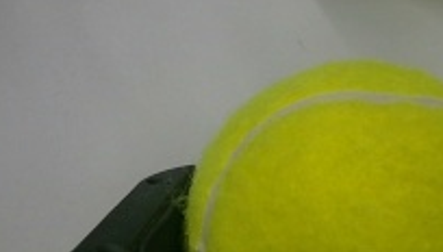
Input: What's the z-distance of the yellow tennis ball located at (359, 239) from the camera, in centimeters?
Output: Roughly 6.5 centimeters.
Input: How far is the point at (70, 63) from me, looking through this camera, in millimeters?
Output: It's roughly 162 millimeters from the lens.
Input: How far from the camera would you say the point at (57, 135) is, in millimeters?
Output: Estimated at 150 millimeters.
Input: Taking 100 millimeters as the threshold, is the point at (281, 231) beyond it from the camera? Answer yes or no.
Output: No
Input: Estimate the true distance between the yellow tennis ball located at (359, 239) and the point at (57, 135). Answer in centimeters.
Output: It's about 10.9 centimeters.
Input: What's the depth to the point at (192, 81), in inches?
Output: 6.0 inches or so.
